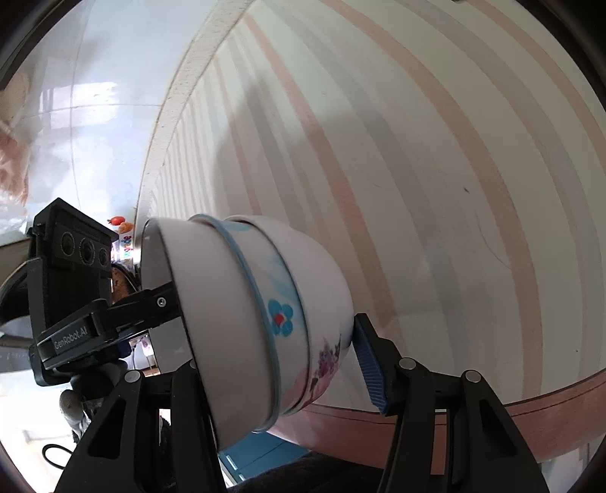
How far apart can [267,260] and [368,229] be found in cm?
7.4

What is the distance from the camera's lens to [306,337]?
0.255 feet

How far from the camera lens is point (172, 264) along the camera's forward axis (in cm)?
5.9

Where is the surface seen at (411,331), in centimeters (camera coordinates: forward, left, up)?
(11.9, -6.3, -4.2)

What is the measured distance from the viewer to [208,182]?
26.1 centimetres

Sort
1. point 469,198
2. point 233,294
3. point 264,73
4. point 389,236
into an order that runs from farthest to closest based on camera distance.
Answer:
point 264,73
point 389,236
point 469,198
point 233,294

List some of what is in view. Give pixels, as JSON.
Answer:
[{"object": "tiled wall", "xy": [94, 113]}]

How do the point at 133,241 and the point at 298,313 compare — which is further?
the point at 133,241

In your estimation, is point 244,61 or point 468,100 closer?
point 468,100

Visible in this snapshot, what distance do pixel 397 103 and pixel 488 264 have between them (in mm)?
97

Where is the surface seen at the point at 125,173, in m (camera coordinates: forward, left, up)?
(0.415, 0.422, 0.202)

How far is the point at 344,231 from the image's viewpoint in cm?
14.3

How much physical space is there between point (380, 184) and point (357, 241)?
0.04 meters

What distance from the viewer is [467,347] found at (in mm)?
95

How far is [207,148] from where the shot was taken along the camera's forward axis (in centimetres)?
25.8

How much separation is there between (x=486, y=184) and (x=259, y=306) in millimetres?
112

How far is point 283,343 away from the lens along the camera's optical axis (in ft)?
0.23

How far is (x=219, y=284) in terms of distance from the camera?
65mm
